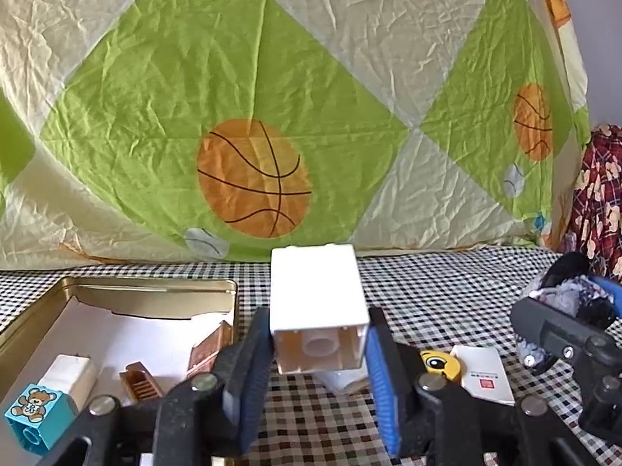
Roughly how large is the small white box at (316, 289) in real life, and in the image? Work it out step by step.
Actual size ≈ 4.6 cm
Opposite edges: (314, 246), (322, 370)
Size in pixels = √((322 - 314)² + (370 - 246)²) = 124 px
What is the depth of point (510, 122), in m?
0.55
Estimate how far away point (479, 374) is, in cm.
22.7
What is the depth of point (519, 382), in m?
0.24
